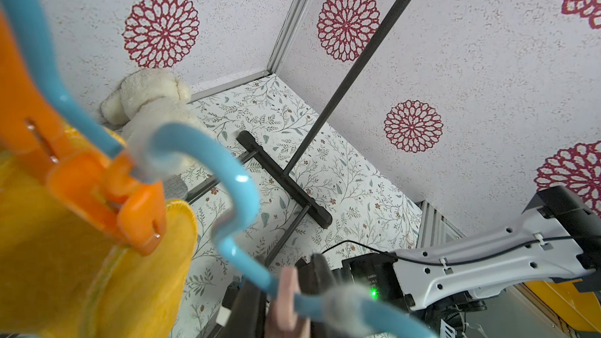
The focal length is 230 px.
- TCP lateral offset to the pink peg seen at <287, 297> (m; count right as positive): -0.002
